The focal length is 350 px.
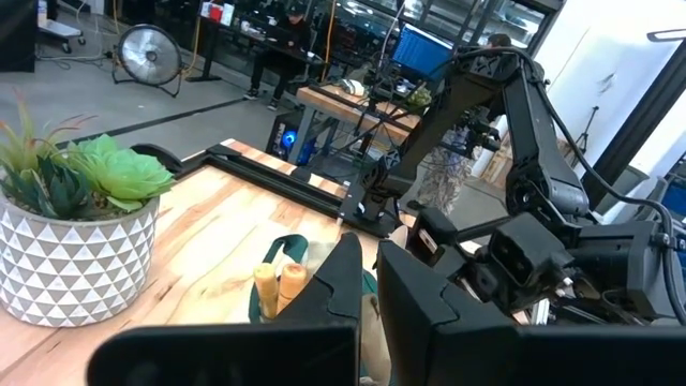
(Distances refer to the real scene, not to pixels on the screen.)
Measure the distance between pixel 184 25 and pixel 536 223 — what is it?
4954 millimetres

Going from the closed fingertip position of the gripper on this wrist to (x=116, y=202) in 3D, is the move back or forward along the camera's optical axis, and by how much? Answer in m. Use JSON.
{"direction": "forward", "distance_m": 0.200}

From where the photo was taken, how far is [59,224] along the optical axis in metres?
0.28

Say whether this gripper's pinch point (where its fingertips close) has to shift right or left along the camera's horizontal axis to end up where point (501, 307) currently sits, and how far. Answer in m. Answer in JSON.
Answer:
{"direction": "right", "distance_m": 0.127}

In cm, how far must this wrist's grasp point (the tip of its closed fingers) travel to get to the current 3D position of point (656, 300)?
29.0

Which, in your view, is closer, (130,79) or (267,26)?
(130,79)

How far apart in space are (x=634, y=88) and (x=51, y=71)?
5.78 m

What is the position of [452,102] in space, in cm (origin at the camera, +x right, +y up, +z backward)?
(16.5, 14.4, -53.1)

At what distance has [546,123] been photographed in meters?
0.41

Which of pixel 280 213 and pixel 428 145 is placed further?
pixel 280 213

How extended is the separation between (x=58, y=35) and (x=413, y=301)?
14.882 feet

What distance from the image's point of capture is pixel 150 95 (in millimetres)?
3355

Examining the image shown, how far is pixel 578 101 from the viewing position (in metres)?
4.10

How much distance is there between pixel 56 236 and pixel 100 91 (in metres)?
3.45

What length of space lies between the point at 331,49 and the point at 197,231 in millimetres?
3936

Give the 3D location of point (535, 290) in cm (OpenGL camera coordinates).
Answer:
(16.1, -7.9, -29.2)

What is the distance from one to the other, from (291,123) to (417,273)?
2.55m

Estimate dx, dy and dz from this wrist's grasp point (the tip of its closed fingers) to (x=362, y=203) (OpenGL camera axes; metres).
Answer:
(0.027, 0.005, -0.632)

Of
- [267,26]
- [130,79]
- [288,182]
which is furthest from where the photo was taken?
[267,26]

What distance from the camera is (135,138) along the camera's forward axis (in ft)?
8.18

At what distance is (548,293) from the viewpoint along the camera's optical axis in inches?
11.56

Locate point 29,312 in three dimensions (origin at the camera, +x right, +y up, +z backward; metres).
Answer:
(-0.293, -0.108, -0.319)

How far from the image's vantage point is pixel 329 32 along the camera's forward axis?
4.03 metres

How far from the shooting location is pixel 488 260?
1.029ft

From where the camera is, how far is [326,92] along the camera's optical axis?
2012mm

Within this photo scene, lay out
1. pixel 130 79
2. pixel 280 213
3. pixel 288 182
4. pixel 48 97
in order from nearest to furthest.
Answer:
pixel 280 213, pixel 288 182, pixel 48 97, pixel 130 79

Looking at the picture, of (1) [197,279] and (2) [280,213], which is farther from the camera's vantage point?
(2) [280,213]
